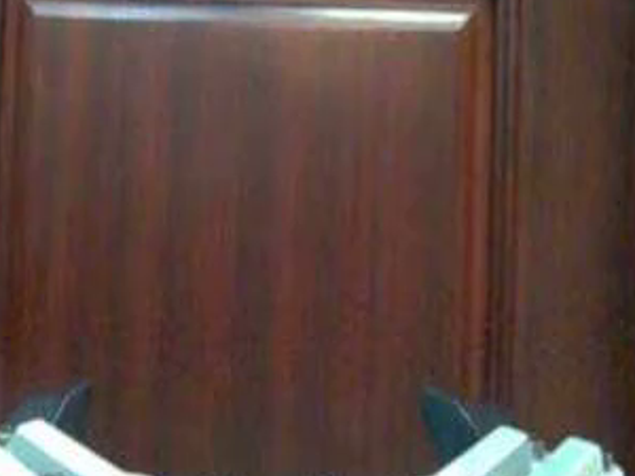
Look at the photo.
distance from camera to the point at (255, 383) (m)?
0.559 metres
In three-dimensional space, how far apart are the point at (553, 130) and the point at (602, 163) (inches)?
1.6 inches
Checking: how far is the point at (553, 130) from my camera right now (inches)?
22.4 inches
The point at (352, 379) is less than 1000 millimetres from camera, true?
Yes
